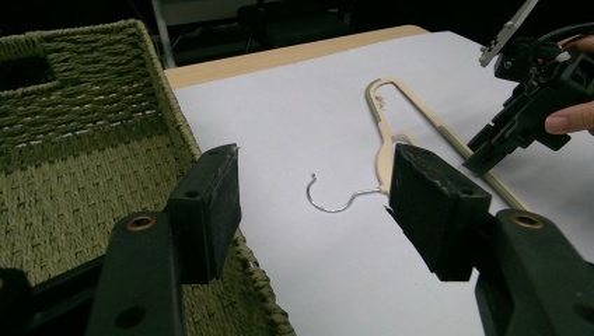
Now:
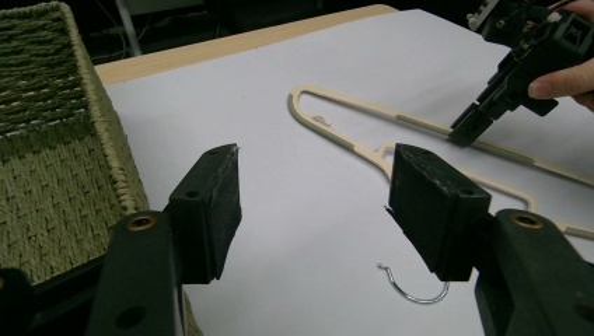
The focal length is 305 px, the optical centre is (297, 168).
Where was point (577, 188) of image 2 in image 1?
out of view
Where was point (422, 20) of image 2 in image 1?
[452, 42]
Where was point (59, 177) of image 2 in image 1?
[121, 172]
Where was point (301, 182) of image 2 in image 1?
[338, 190]
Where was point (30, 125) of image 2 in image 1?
[96, 125]
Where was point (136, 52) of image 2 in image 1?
[169, 60]
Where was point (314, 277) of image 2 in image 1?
[350, 278]
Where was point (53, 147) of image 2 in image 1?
[115, 146]
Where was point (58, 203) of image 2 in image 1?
[121, 196]
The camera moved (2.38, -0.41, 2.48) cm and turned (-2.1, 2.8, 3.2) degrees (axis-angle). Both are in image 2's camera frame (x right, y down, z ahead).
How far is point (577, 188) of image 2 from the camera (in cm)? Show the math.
Match in image 1: out of view, so can't triangulate
Estimated depth ≈ 32.0 cm
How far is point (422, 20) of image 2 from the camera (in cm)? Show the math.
Match in image 1: (452, 42)
Lens distortion: small
With the camera's turn undone = (452, 42) rotated by (2.1, -2.8, -3.2) degrees = (429, 24)
Shift in x = 429 - 422 = 7 px, too small to triangulate
Estimated depth ≈ 60.4 cm
